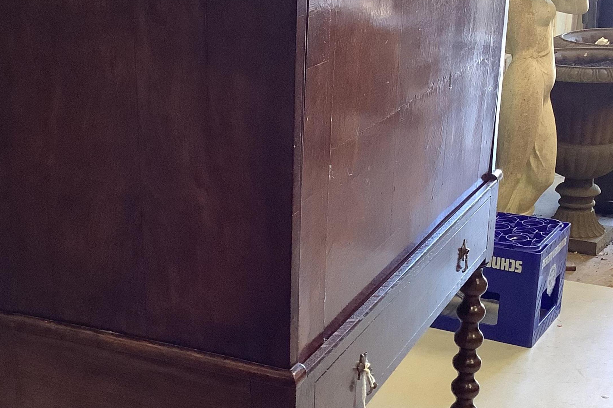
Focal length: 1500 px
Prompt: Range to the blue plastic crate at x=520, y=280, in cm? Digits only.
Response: 388.0

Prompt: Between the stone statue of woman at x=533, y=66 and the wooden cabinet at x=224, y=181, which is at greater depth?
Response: stone statue of woman

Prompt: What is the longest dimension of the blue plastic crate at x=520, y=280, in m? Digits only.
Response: 0.346

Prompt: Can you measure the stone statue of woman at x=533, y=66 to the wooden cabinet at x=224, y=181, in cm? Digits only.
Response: 268.2

